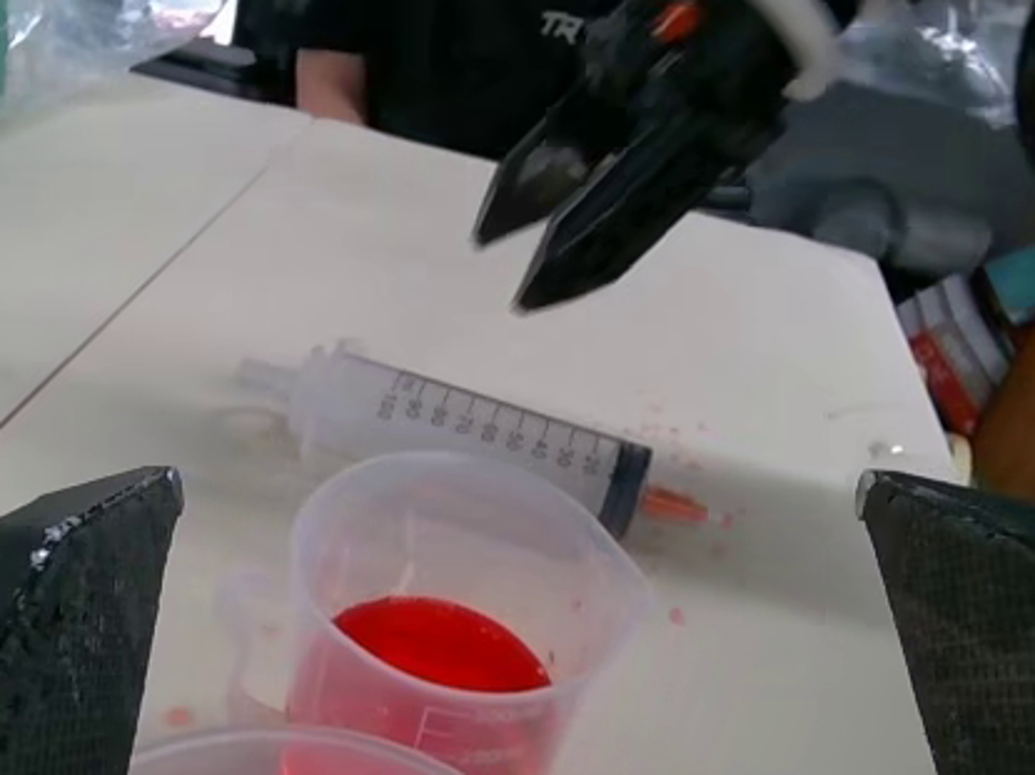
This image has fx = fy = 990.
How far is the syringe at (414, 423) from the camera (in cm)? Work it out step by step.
Physical size: about 15.9 cm
Opposite edges: (240, 379), (646, 483)
Size in the image = sqrt((646 - 240)^2 + (483 - 379)^2) = 419 px
Distance from the camera = focal length * physical size / size in the image = 990 * 15.9 / 419 = 37.6 cm
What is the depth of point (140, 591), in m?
0.087
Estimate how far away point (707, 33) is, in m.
0.257
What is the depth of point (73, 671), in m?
0.072
